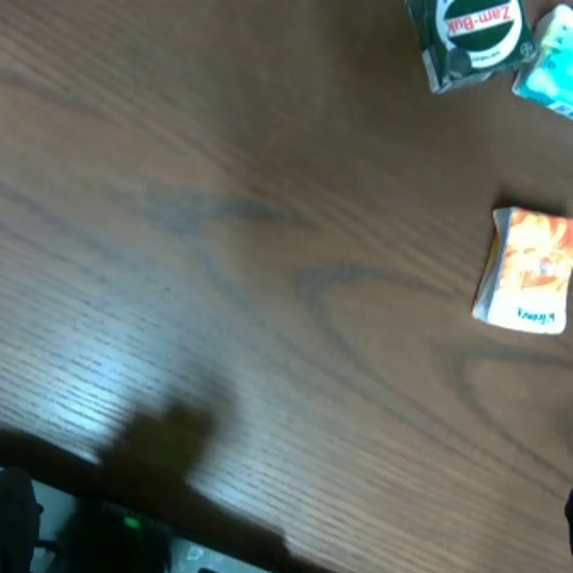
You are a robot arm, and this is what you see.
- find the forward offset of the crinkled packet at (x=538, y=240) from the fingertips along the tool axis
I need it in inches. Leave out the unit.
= 9.7
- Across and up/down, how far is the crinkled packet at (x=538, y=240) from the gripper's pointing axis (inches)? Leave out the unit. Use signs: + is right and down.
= (5.7, 1.5)
